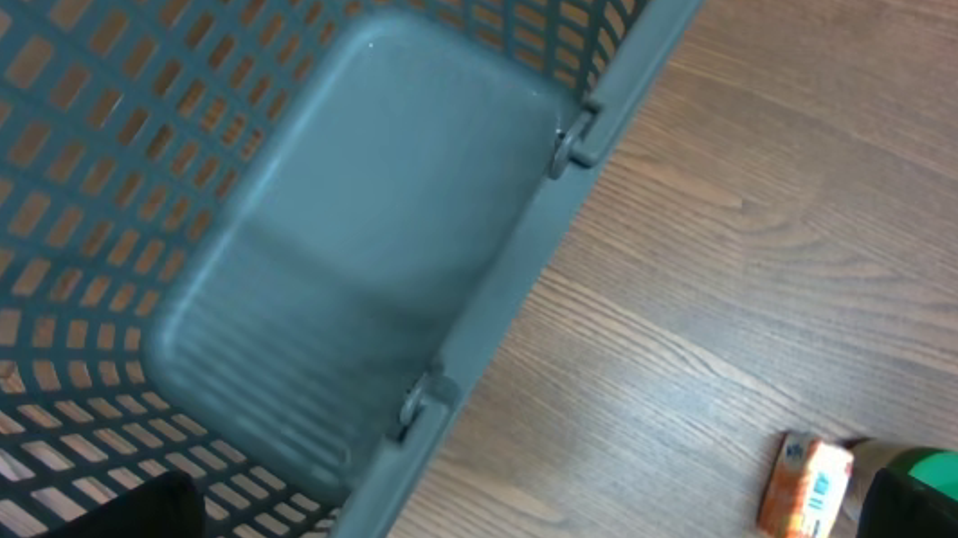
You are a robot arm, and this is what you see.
(1) lateral offset of the green round cap from the gripper fingers? Reply in plain English.
Solution: The lateral move that lines the hand up with the green round cap is 26.3 centimetres right.
(2) What is the Euclidean distance from the gripper fingertips to the basket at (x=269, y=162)? Reply in plain English.
Solution: The Euclidean distance from the gripper fingertips to the basket is 44.8 centimetres.
